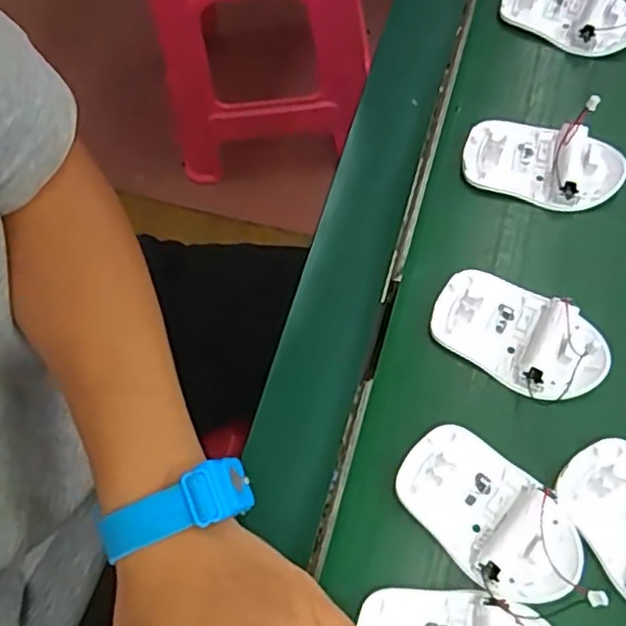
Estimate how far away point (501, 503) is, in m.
0.325
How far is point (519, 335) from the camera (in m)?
0.364
